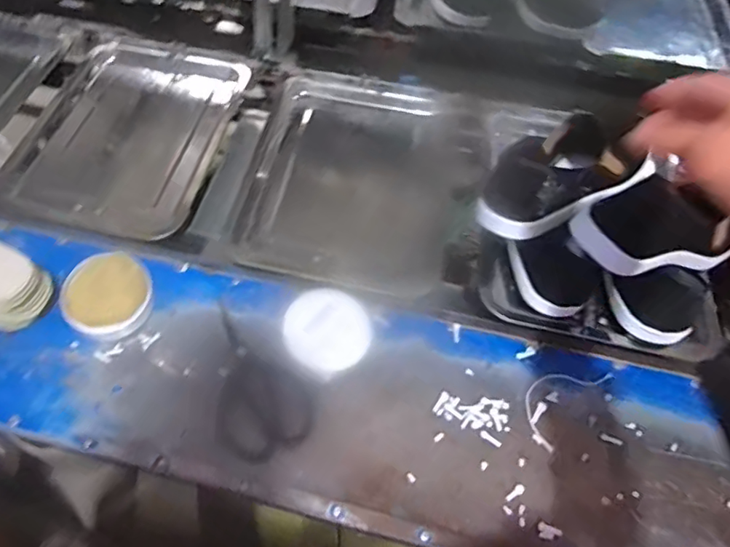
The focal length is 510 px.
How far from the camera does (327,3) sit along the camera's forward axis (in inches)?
34.64

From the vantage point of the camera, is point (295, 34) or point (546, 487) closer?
point (546, 487)

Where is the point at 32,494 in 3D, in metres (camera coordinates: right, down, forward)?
(-0.681, 0.452, 0.979)

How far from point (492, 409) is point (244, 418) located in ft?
0.91

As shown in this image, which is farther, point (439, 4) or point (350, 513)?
point (439, 4)

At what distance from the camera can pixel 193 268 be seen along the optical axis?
643 millimetres

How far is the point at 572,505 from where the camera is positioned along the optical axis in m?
0.56

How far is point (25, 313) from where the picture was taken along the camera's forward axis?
54.8cm

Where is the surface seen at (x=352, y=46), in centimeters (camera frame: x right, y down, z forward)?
(-2.6, -38.8, 87.6)

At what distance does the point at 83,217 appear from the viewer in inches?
24.79

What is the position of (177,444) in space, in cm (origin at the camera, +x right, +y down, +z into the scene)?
(-20.3, 18.4, 53.3)

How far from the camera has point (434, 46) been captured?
36.61 inches

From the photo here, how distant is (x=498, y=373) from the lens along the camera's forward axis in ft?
2.05

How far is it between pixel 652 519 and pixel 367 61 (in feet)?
2.48

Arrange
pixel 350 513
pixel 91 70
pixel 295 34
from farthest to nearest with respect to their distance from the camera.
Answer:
pixel 295 34, pixel 91 70, pixel 350 513

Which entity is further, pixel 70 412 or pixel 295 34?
pixel 295 34

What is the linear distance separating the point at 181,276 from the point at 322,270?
0.18 metres

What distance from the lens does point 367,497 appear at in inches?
21.02

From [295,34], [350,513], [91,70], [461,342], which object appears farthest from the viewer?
[295,34]

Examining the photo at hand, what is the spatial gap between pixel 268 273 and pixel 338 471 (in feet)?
0.82

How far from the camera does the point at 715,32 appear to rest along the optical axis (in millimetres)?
981

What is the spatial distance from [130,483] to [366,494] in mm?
748

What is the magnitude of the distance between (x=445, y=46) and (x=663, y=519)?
0.76 metres
